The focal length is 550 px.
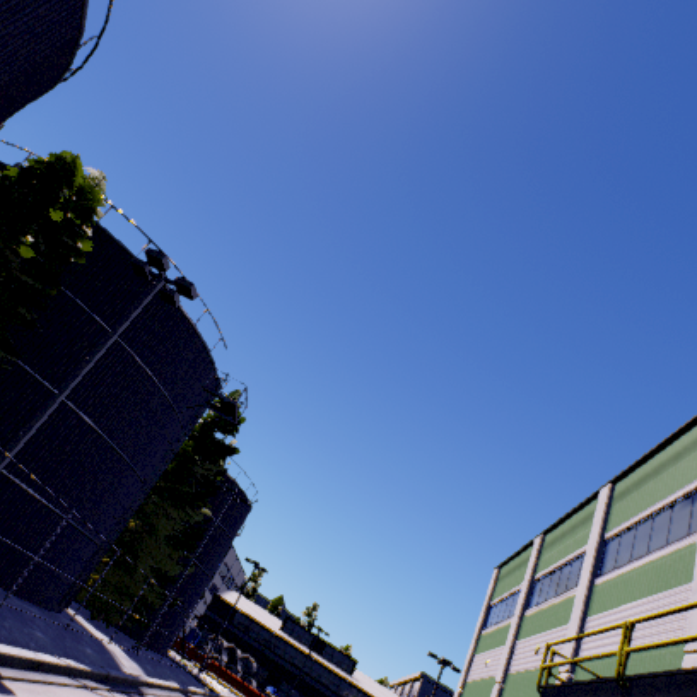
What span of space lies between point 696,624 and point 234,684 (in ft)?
199

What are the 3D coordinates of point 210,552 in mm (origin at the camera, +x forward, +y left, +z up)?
(41101, 10690, -15218)

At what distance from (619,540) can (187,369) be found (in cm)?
1832

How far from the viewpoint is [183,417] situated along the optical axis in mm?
25671

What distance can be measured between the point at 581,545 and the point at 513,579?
32.2ft

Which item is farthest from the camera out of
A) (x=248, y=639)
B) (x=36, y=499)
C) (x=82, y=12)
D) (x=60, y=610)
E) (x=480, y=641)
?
(x=248, y=639)

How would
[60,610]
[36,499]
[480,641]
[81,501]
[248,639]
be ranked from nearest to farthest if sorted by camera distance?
[36,499] < [81,501] < [60,610] < [480,641] < [248,639]

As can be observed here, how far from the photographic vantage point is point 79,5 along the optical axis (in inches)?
487

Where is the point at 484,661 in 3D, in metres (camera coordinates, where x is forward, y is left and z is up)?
(32.28, -7.03, -16.99)

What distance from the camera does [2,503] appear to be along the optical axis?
58.4ft

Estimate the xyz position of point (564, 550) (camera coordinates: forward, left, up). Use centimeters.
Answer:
(2708, -951, -909)

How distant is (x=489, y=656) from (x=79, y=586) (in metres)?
21.9

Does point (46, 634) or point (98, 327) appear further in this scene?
point (98, 327)

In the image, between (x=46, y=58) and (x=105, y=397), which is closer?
(x=46, y=58)

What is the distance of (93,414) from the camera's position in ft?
66.5

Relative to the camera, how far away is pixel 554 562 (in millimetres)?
27776

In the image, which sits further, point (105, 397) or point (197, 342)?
point (197, 342)

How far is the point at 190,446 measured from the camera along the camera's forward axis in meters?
35.4

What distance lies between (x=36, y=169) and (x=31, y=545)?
44.2ft

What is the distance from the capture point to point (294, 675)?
71138 mm

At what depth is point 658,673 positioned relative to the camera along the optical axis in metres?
9.12

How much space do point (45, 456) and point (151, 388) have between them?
5.03 meters

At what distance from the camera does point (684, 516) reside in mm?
18145
